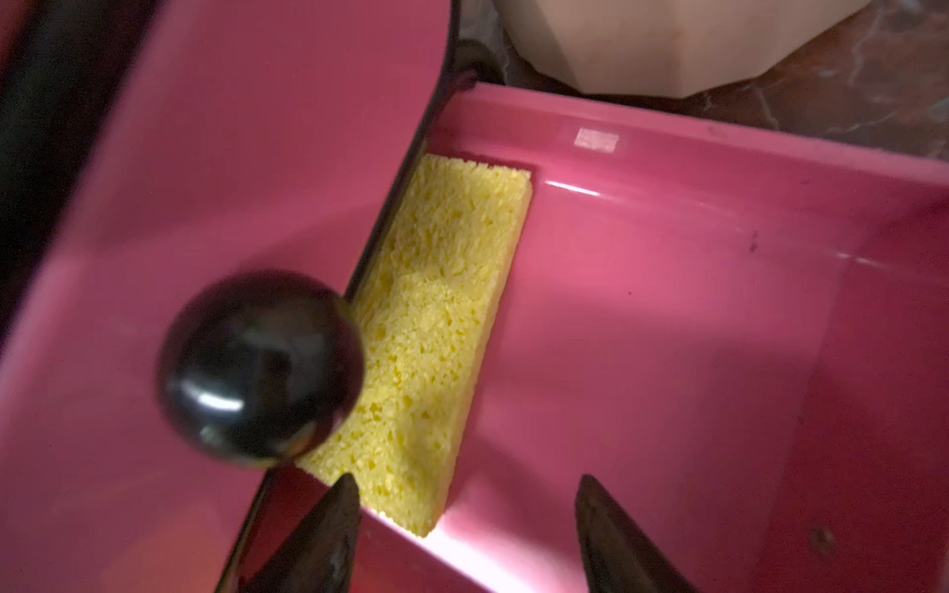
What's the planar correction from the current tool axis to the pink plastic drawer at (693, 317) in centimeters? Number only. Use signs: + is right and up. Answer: 7, 3
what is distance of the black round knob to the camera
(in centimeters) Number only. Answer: 5
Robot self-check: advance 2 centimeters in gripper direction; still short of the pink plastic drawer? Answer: yes
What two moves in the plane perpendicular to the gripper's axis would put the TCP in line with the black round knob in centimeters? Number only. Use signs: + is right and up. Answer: -3, 6
